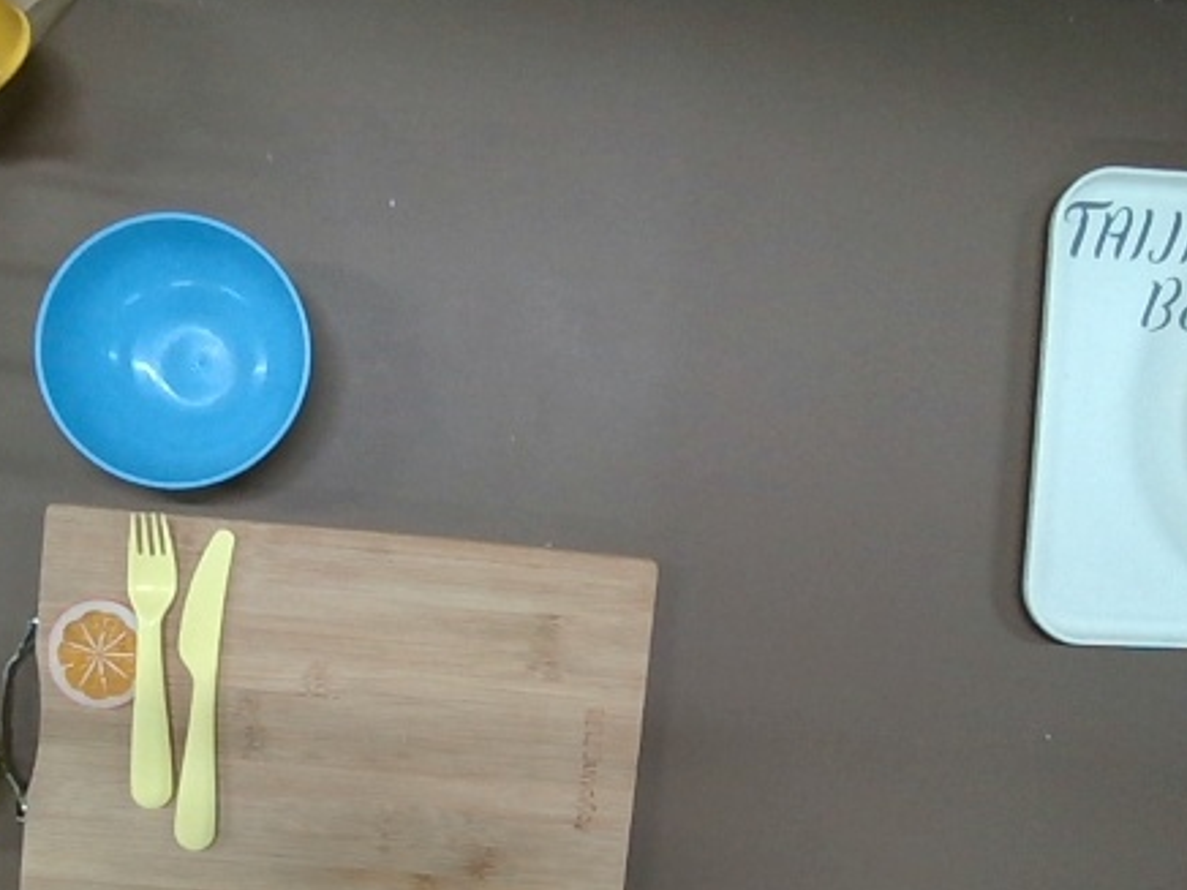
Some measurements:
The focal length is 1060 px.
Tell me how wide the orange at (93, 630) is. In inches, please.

About 1.8 in.

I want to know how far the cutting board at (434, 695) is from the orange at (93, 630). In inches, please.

About 7.3 in.

